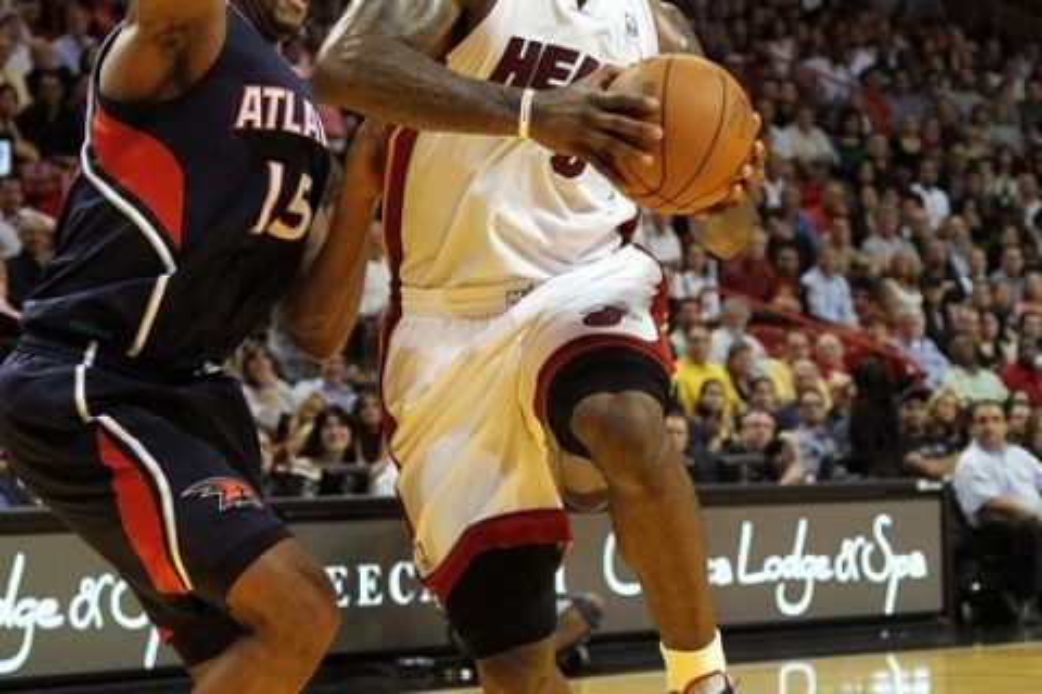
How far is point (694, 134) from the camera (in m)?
7.594
